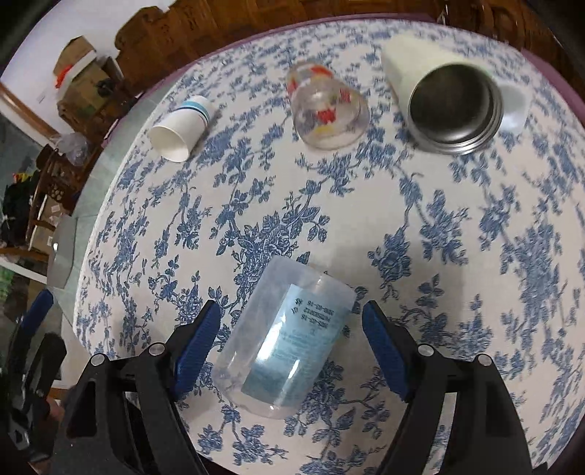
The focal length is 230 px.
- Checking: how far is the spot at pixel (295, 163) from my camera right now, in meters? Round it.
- About 0.20 m
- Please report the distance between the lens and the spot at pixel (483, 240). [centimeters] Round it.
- About 12 cm
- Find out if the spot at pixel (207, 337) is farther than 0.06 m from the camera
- Yes
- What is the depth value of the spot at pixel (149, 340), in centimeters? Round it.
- About 19 cm
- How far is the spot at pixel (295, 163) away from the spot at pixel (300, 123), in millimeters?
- About 50 mm
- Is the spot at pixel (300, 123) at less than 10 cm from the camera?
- No
